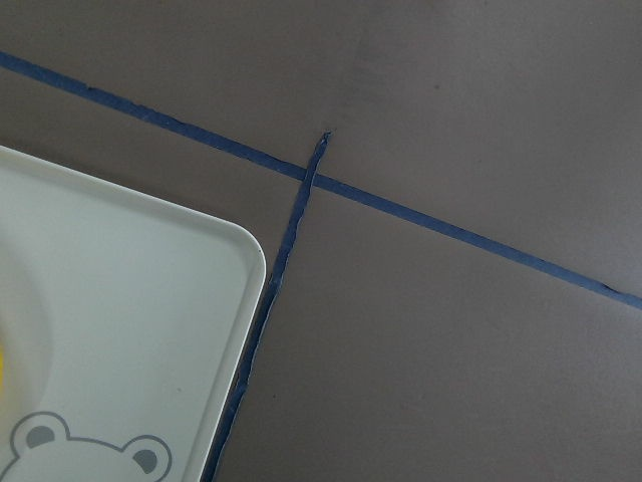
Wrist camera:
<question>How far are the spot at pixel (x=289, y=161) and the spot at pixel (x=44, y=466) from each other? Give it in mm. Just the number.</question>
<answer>266</answer>
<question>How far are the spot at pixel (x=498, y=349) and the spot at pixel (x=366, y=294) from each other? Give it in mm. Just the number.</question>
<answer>127</answer>
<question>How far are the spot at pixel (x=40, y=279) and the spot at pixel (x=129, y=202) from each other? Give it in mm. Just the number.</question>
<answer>76</answer>
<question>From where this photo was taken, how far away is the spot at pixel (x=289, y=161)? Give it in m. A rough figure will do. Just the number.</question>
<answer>0.36</answer>
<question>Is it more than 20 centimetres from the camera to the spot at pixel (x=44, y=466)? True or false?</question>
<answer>true</answer>
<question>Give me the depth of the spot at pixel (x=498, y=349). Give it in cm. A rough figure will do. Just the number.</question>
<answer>39</answer>
